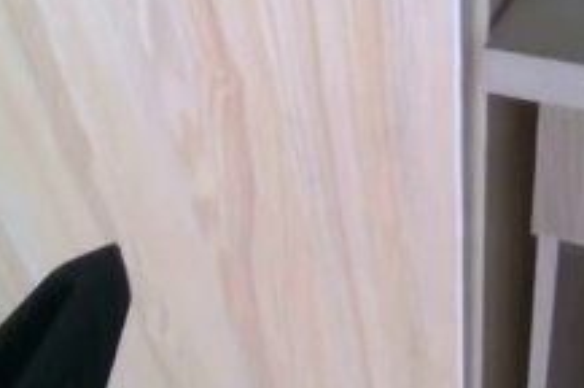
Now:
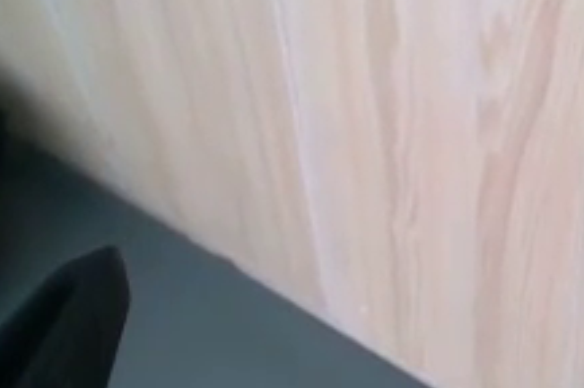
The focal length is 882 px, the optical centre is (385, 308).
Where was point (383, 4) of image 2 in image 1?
[64, 116]
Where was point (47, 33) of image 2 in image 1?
out of view
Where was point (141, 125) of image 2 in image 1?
out of view
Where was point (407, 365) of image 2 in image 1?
out of view
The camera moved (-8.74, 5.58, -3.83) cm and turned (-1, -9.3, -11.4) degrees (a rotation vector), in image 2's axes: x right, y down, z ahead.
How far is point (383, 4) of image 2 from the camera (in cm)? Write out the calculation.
Same point in image 1: (64, 116)
Lens distortion: small
With the camera's turn undone = (64, 116) rotated by (1, 9.3, 11.4) degrees = (260, 64)
Shift in x = 260 - 383 = -123 px
Pixels from centre = 260 - 385 = -125 px
Depth = (focal length * move right - pixels from centre * move ahead) / shift = (882 * (-8.74) - (-125) * (-3.83)) / (-123) = (-7708.68 - 478.75) / (-123) = -8187.43 / (-123) = 66.6 cm
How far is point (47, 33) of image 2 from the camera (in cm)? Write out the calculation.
Same point in image 1: out of view, so can't triangulate
Depth by eye ≈ 100.4 cm
